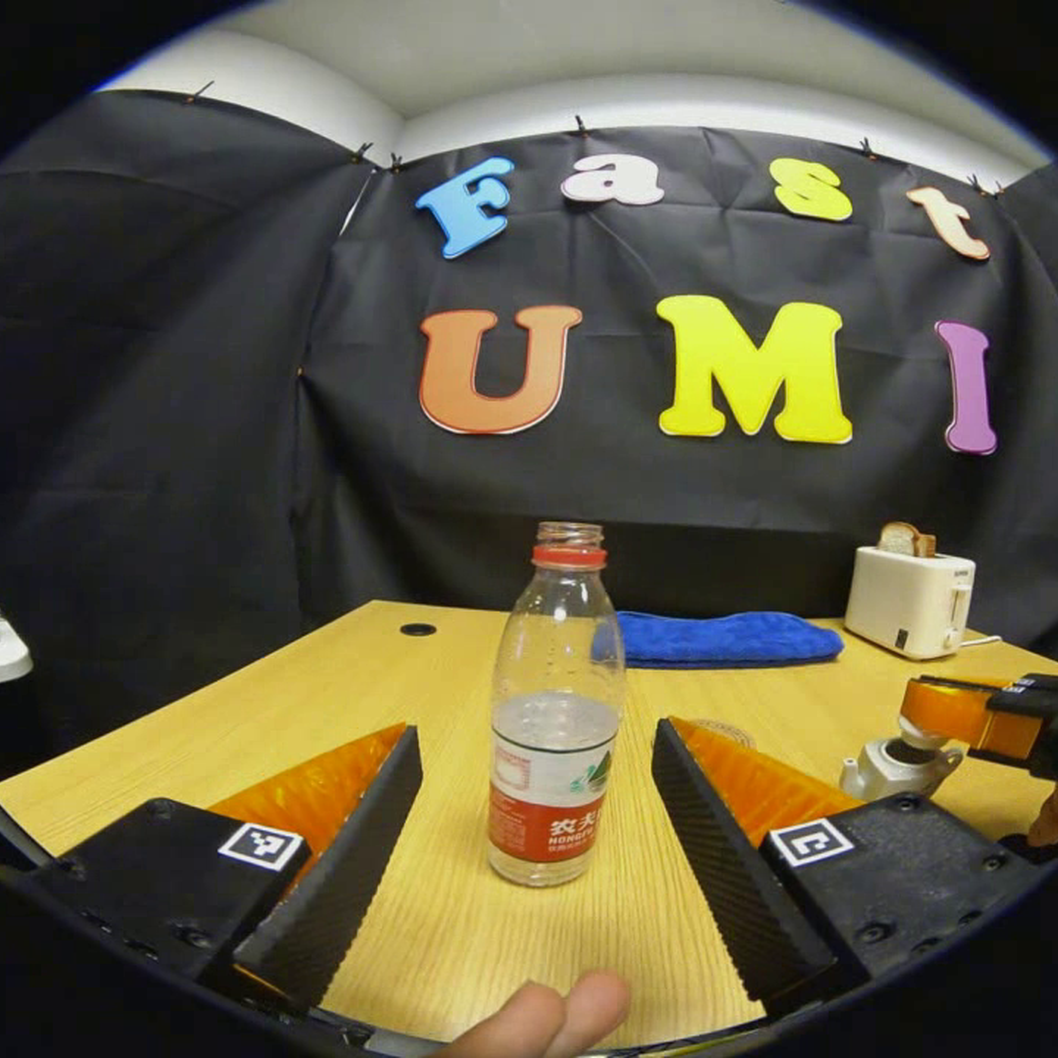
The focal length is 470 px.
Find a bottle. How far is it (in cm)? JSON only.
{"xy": [563, 648], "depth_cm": 16.9}
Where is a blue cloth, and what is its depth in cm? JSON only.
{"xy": [739, 641], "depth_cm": 53.7}
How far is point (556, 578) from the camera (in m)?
0.177
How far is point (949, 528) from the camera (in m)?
0.620
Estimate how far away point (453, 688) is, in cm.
44.3
